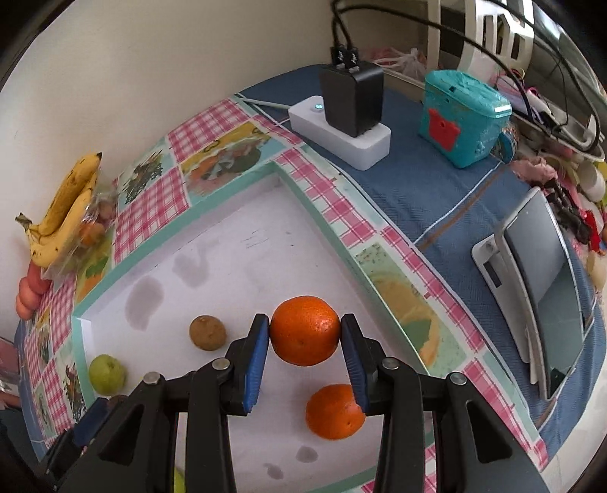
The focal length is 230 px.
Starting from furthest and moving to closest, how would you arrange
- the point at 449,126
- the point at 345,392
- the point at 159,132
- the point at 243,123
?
the point at 159,132, the point at 243,123, the point at 449,126, the point at 345,392

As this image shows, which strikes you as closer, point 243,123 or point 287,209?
point 287,209

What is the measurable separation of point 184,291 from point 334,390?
0.140 m

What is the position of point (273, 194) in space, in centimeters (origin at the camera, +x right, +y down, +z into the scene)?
(-2.5, -5.7, 19.5)

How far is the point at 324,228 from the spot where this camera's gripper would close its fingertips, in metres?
0.064

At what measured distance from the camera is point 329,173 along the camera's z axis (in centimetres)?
19.7

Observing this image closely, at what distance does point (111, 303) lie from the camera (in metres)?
0.188

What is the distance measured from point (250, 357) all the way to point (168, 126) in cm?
41.6

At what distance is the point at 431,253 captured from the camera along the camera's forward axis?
15.8 cm

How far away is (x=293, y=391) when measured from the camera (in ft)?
0.447

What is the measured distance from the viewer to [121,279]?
181mm

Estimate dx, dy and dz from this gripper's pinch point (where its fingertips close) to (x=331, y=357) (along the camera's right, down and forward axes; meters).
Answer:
(0.018, 0.027, 0.012)

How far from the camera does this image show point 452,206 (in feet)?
0.555

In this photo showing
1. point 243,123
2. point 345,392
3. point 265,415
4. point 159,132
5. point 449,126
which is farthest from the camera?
point 159,132

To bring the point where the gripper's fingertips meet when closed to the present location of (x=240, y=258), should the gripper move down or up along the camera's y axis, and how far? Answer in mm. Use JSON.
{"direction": "up", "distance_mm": 38}

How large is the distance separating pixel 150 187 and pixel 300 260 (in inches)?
9.94

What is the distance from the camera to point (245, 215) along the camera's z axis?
0.634ft

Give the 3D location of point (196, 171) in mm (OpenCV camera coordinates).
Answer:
(-127, -107, 244)

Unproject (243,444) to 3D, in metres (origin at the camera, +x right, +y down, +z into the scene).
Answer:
(-0.042, 0.132, 0.125)

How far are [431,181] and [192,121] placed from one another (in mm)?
363

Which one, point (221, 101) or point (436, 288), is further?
point (221, 101)

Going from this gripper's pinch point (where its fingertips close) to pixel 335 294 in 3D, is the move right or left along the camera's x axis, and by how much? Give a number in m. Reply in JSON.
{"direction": "right", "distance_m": 0.022}

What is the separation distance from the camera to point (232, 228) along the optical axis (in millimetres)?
191

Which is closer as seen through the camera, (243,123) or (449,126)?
(449,126)

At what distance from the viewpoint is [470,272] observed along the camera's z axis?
14.6 centimetres

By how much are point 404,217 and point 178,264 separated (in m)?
0.198

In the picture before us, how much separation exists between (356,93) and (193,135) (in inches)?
10.30
